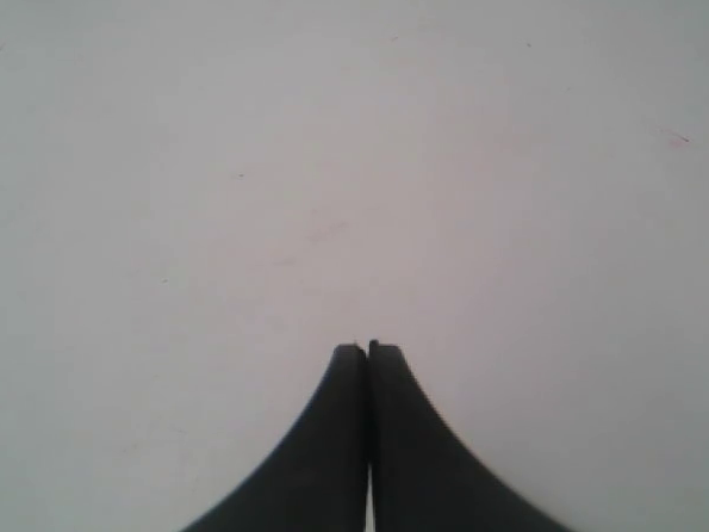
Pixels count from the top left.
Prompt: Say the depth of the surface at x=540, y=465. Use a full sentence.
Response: In this image, the depth of the surface at x=540, y=465 is roughly 23.7cm.

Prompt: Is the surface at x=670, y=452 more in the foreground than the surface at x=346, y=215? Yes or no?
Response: yes

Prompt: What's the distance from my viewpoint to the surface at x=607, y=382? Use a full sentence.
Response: The depth of the surface at x=607, y=382 is 25.5cm.

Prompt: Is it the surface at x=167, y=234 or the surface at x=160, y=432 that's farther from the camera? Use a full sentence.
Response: Checking the surface at x=167, y=234 against the surface at x=160, y=432, the farther from the camera turns out to be the surface at x=167, y=234.

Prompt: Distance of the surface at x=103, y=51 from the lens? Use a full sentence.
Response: The scene depth at the surface at x=103, y=51 is 43.6cm.

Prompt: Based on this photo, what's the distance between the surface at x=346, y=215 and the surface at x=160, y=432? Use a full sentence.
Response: The vector from the surface at x=346, y=215 to the surface at x=160, y=432 has a length of 14.5cm.

